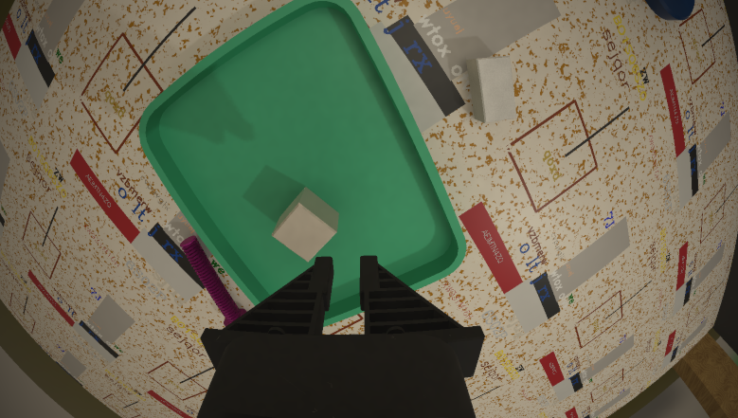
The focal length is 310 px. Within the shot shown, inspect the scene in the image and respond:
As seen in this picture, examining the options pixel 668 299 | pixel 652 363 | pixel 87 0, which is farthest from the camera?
pixel 652 363

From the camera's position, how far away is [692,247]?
276 millimetres

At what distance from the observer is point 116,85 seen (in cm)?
17.7

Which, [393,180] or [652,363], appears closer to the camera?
[393,180]

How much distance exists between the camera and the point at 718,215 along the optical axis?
0.258 metres

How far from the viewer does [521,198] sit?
231mm

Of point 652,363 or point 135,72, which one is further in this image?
point 652,363

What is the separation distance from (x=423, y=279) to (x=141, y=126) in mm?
235

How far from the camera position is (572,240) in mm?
251

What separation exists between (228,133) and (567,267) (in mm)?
321

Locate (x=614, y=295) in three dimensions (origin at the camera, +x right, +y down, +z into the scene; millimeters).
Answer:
(298, 105, 290)

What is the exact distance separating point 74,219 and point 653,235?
24.84 inches

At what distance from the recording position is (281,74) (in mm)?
185

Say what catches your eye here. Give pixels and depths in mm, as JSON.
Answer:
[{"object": "block", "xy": [492, 88], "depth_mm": 177}, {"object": "bolt", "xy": [211, 280], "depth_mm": 230}, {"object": "tray", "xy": [297, 136], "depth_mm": 202}, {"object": "cube", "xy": [306, 225], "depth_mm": 195}]

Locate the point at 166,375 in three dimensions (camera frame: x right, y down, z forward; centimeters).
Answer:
(-26.8, 21.9, 31.4)

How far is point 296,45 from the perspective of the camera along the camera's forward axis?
17.8 cm

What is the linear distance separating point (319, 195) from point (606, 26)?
271 millimetres

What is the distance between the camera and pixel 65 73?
164 mm
